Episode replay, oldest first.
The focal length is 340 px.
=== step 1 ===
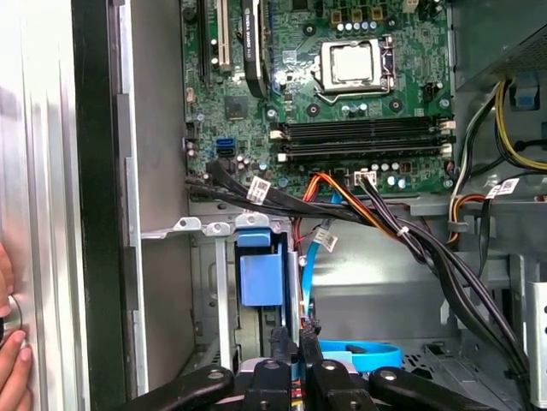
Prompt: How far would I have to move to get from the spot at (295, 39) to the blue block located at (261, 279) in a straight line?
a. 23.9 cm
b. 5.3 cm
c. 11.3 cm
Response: a

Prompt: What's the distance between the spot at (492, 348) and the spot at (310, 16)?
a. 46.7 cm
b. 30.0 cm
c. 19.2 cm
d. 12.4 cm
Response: b

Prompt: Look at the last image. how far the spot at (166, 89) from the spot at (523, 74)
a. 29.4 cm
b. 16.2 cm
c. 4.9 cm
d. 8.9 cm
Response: a

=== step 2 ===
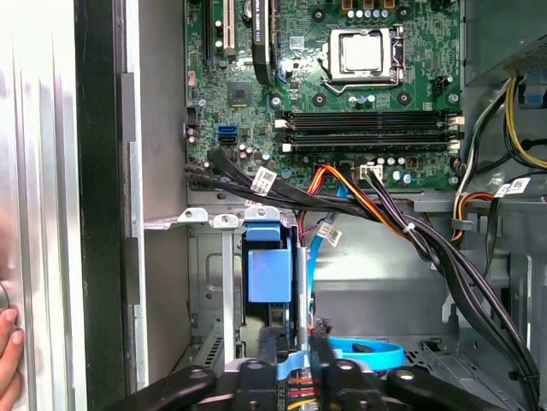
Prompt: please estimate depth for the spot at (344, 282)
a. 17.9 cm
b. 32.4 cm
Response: b

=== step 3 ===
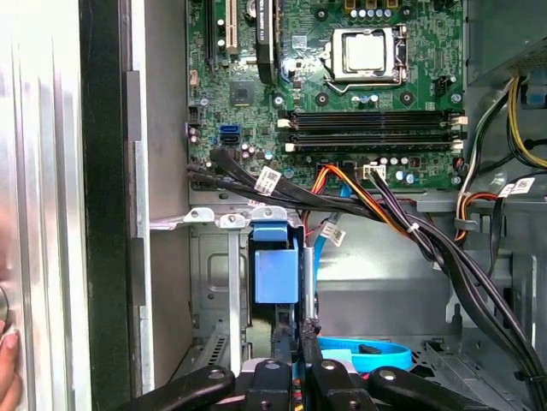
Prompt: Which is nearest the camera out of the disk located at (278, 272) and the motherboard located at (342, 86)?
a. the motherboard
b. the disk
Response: b

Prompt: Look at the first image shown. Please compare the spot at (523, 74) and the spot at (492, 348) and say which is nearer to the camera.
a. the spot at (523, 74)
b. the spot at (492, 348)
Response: b

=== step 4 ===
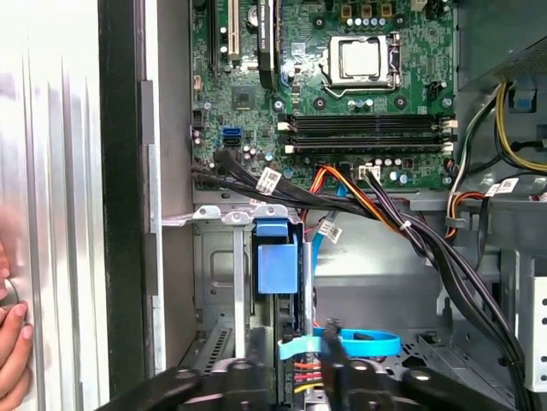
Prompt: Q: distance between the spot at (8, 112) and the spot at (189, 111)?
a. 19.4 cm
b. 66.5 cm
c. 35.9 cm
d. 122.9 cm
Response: a

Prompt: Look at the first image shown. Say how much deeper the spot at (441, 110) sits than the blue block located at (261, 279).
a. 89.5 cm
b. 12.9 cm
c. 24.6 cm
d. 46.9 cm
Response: b

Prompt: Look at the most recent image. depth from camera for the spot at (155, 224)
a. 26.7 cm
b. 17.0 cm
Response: b

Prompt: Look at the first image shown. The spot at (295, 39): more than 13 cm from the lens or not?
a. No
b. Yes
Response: b

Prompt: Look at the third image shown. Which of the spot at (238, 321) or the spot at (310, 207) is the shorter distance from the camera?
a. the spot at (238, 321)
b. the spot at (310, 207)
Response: a

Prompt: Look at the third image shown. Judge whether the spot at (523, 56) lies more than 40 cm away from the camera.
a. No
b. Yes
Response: a

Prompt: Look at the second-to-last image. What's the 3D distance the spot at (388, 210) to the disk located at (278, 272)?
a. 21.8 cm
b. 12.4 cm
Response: b

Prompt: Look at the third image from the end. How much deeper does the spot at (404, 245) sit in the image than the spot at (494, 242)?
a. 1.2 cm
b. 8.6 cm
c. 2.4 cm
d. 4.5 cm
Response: b

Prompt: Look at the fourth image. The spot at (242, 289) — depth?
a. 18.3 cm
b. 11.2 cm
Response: a

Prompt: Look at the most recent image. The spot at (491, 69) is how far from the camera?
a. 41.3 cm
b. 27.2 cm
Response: b

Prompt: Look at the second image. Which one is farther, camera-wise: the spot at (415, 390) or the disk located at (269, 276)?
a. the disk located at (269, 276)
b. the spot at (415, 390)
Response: a

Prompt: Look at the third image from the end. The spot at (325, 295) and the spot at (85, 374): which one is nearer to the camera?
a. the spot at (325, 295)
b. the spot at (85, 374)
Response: b

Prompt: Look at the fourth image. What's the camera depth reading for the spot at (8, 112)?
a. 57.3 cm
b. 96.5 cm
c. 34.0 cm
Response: c

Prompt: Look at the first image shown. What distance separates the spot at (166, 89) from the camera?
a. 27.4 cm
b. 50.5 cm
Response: a

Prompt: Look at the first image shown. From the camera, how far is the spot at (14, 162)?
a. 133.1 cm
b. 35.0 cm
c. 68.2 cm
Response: b

